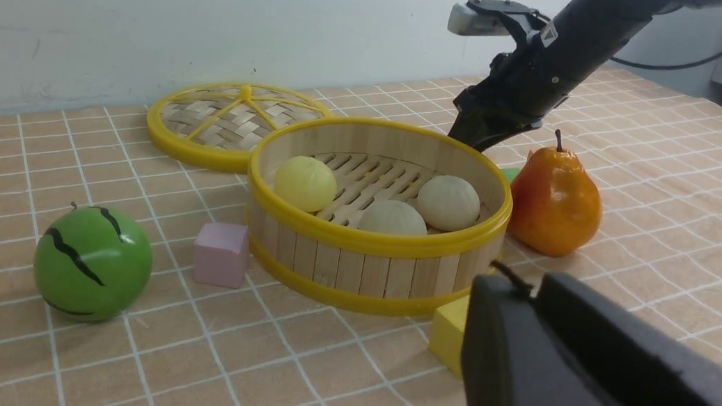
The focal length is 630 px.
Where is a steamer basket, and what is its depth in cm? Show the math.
Position in the image: (381, 243)
Edges: (253, 204), (505, 229)
Size in the image = sqrt((505 - 253)**2 + (229 - 204)**2) = 253 px
Physical size ~ 19.4 cm
Depth = focal length * physical size / size in the image = 630 * 19.4 / 253 = 48.3 cm
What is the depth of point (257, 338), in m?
0.437
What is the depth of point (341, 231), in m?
0.446
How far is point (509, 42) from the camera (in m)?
1.009
